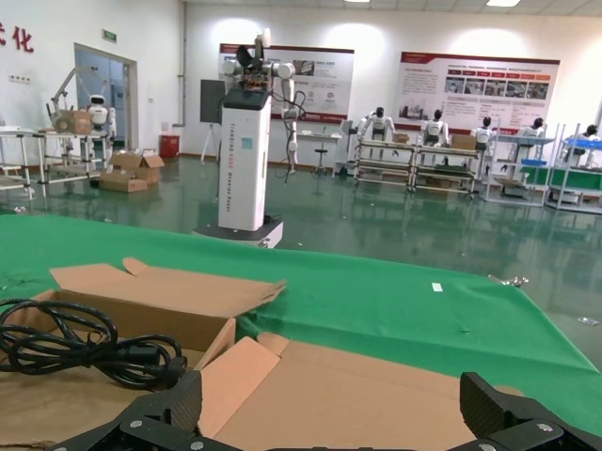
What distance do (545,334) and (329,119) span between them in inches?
246.06

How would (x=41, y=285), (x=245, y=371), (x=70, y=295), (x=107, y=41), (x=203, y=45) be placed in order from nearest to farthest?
(x=245, y=371) → (x=70, y=295) → (x=41, y=285) → (x=107, y=41) → (x=203, y=45)

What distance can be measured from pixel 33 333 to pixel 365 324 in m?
0.41

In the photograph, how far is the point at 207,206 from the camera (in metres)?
4.28

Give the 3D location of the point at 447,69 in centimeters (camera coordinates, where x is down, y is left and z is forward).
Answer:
(-259.0, -235.1, 596.1)

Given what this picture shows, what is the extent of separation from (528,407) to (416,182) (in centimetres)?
614.0

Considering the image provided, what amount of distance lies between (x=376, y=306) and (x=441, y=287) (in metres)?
0.17

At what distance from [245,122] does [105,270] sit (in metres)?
1.99

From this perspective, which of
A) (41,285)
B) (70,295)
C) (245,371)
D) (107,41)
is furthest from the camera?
(107,41)

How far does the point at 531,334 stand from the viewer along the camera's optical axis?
0.56 metres

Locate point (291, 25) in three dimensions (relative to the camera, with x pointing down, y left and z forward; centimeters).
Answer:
(-343.6, 20.2, 622.2)

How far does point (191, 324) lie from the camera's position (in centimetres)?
45.5

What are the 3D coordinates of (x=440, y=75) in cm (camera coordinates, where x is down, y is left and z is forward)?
(-249.7, -225.6, 600.0)

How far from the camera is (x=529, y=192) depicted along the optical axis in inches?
219.22

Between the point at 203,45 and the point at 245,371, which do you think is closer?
the point at 245,371

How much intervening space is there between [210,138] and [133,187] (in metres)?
2.43

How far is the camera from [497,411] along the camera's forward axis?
0.12 m

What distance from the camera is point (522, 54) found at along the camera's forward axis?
574.9cm

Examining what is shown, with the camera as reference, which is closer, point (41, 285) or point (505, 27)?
point (41, 285)

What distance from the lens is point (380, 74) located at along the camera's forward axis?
6188mm

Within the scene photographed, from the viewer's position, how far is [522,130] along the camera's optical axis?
588.6cm

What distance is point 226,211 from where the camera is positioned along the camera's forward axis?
2.63 m

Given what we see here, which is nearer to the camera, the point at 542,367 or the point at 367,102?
the point at 542,367
